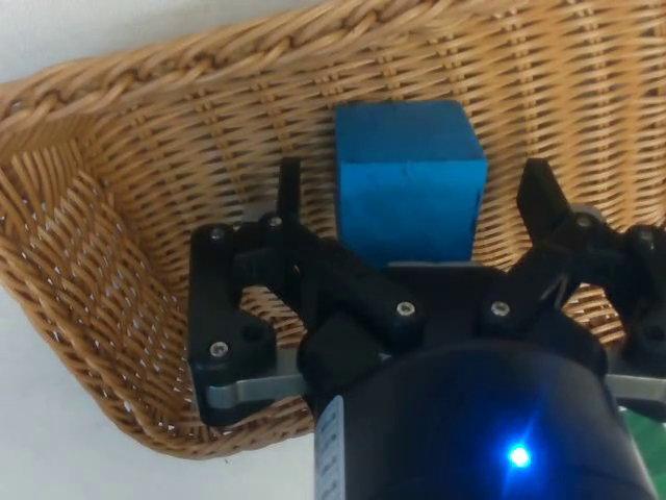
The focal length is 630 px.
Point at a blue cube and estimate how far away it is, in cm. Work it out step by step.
Position in the image: (412, 164)
Edge pixels: (339, 185), (484, 181)
Apparent span = √((484 - 339)² + (185 - 181)²) = 145 px
Actual span ≈ 5.0 cm
Depth = focal length · actual span / apparent span = 630 · 5.0 / 145 = 21.7 cm
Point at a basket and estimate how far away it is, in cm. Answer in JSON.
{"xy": [132, 148], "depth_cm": 25.6}
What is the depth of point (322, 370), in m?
0.135
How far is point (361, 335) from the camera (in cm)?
14.1
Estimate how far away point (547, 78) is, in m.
0.250
